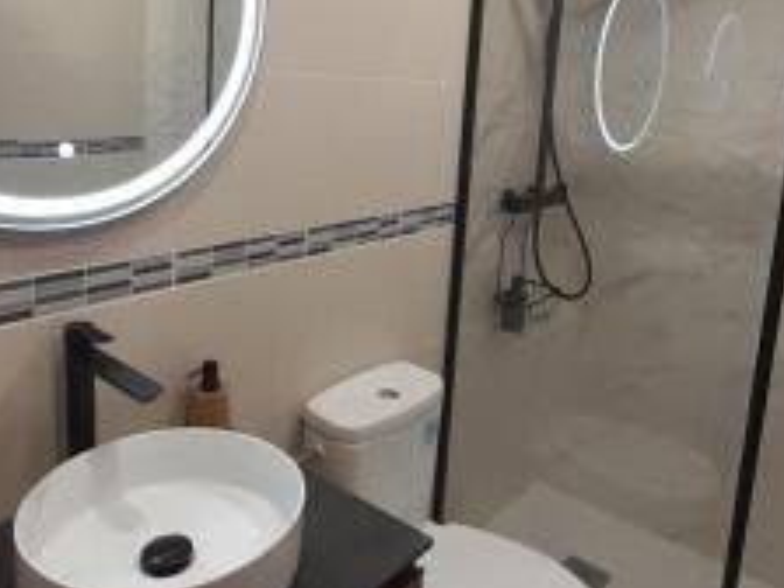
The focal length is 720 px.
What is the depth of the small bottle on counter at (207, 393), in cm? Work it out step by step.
Opposite edges: (207, 358), (207, 428)
Real size ≈ 12.3 cm
Apparent size = 428 - 358 = 70 px
Distance = focal length * real size / apparent size = 720 * 12.3 / 70 = 126.5 cm
